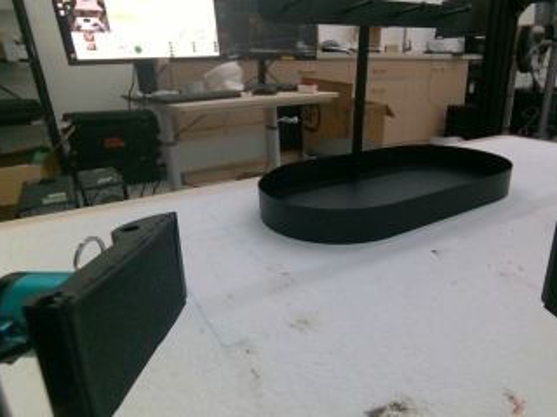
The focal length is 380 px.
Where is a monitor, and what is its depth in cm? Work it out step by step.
Pixel: (117, 30)
Edge pixels: (60, 32), (216, 32)
Apparent size = 216 - 60 = 156 px
Real size ≈ 57.9 cm
Distance from the camera = focal length × real size / apparent size = 380 × 57.9 / 156 = 141.0 cm
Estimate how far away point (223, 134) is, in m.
1.948
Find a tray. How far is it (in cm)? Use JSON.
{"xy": [347, 198], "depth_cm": 40.0}
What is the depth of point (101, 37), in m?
1.384
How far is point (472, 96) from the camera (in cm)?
353.0
